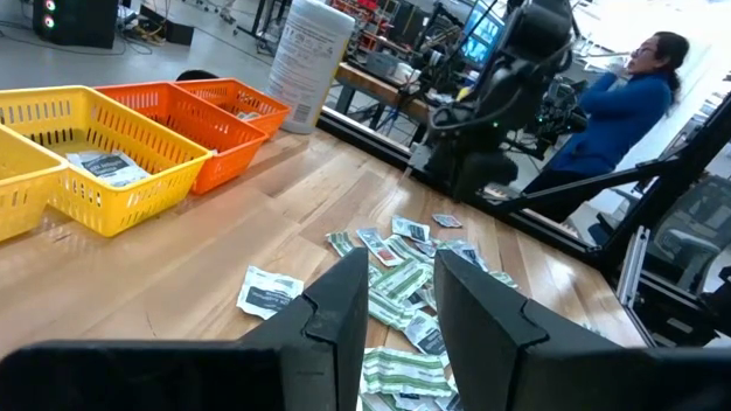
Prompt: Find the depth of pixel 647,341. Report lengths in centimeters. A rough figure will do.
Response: 55 centimeters

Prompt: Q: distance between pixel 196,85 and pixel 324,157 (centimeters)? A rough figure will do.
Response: 22 centimeters

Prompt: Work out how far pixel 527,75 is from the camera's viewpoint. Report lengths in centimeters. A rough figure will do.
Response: 43 centimeters

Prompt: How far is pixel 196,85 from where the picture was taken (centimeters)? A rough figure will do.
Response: 53 centimeters

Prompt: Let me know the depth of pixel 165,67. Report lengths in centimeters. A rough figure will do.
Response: 348 centimeters

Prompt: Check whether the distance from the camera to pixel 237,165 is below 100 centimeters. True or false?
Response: true

